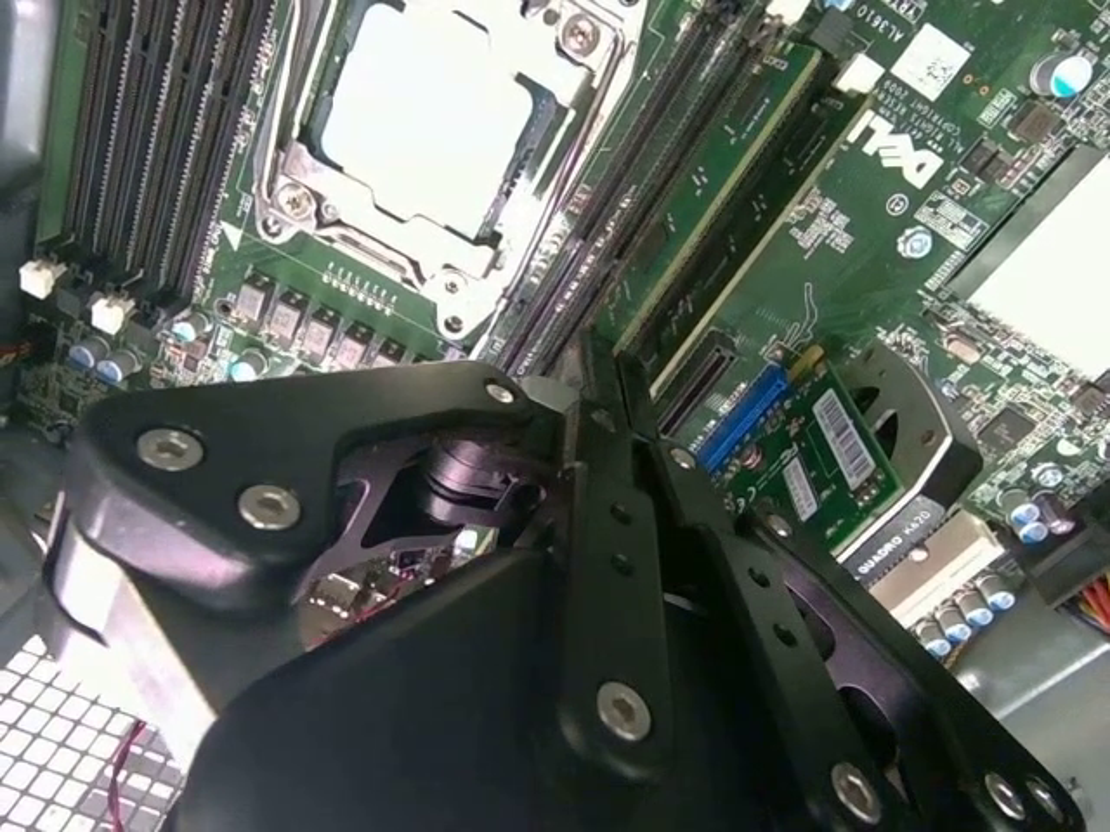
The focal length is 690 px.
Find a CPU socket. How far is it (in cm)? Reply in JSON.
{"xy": [437, 148], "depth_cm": 16.7}
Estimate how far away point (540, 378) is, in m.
0.144
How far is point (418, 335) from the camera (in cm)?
20.1
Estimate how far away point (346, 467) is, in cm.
9.0
